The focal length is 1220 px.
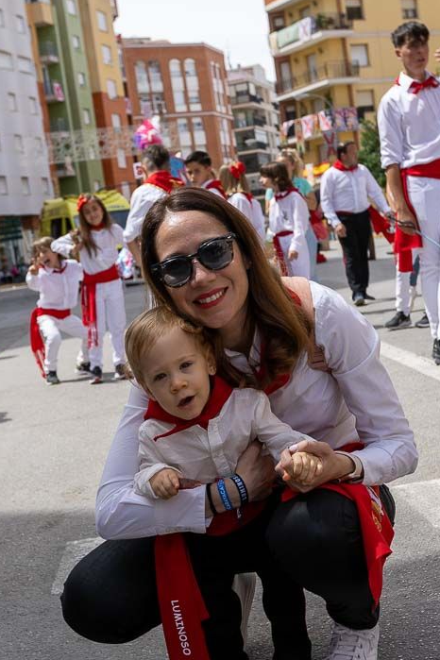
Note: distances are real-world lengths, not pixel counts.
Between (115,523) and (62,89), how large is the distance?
256 feet

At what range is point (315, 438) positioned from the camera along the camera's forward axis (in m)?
3.19

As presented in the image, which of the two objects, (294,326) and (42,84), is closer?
(294,326)

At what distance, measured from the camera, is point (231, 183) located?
38.8 feet

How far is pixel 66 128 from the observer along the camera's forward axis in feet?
261

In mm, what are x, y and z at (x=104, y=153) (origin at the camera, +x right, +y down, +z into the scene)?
(-7363, -11235, 77935)

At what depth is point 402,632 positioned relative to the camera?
3339 millimetres

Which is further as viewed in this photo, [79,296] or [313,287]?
[79,296]

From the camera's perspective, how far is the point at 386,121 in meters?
8.33

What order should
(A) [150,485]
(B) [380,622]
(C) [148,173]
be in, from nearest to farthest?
(A) [150,485] < (B) [380,622] < (C) [148,173]

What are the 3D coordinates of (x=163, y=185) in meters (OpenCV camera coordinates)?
(-0.47, -1.20, 10.19)

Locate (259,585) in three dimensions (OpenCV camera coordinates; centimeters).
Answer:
(13, 87, 412)

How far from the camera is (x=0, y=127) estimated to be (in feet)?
224

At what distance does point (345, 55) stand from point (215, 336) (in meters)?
72.9

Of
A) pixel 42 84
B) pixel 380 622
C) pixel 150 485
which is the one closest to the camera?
pixel 150 485

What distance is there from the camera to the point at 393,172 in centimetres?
836

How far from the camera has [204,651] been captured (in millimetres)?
2938

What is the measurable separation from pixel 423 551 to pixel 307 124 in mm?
70489

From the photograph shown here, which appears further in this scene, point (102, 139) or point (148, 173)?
point (102, 139)

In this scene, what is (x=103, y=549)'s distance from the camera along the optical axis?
3.12m

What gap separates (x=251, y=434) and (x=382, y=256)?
2438 centimetres

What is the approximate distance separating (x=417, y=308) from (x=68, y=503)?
7.71 meters

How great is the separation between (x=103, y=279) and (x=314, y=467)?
28.9 feet
